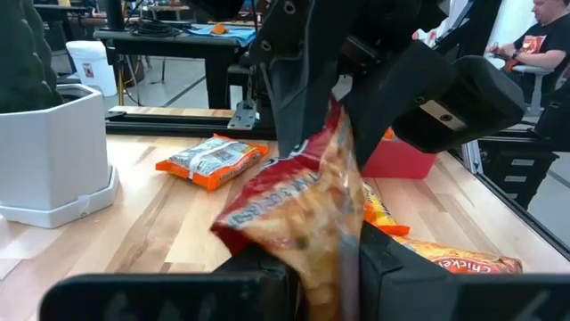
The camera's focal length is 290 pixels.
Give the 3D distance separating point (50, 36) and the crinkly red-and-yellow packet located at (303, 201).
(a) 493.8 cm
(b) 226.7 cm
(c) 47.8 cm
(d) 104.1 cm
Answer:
a
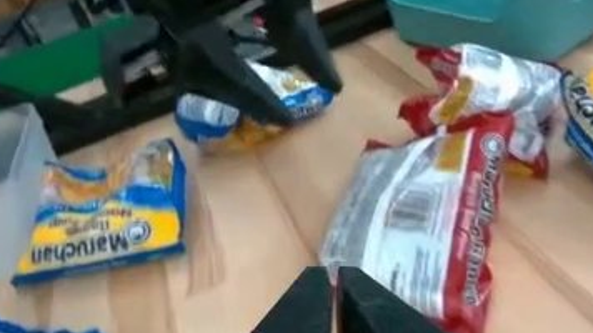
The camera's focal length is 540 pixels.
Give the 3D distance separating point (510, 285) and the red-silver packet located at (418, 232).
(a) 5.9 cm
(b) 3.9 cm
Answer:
a
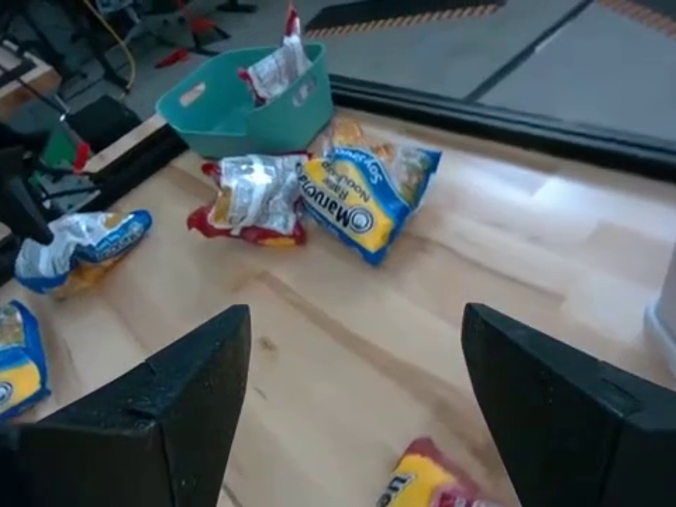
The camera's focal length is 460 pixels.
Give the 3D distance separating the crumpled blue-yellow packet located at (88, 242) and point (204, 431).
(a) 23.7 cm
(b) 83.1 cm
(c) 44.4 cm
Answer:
c
